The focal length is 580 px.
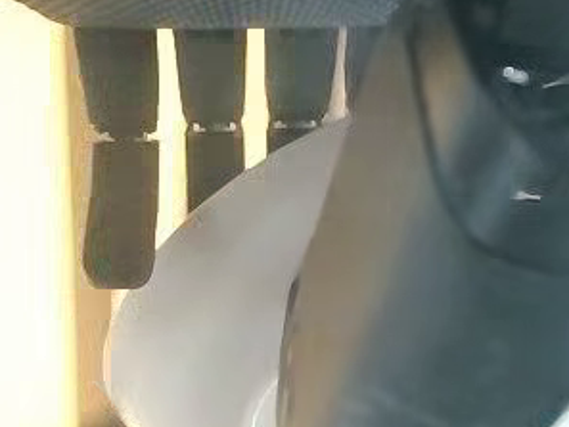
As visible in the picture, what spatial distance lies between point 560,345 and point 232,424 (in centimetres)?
10.0

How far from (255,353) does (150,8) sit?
8.5 centimetres

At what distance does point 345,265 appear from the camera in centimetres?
7.1

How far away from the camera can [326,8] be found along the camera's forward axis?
8.0cm

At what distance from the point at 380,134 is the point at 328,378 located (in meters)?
0.04

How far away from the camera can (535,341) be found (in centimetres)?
6.2

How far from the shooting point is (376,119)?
0.196 ft

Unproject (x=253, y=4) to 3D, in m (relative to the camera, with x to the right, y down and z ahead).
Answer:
(-0.005, -0.031, 0.085)

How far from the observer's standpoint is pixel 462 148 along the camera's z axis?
53 mm

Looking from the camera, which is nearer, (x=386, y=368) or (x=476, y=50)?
(x=476, y=50)

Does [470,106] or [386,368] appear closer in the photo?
[470,106]

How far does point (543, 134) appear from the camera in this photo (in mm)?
51

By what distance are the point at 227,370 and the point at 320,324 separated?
0.07m

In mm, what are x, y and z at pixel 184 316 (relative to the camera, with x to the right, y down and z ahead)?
(-24, 25, 140)

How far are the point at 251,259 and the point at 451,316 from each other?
7.6 centimetres

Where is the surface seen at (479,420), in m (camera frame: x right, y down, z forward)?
(0.024, 0.026, 0.073)

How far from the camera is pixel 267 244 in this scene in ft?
0.43

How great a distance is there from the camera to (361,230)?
2.60 inches

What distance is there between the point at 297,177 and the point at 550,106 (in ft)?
0.25

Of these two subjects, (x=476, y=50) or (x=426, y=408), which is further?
(x=426, y=408)

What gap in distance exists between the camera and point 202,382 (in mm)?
142
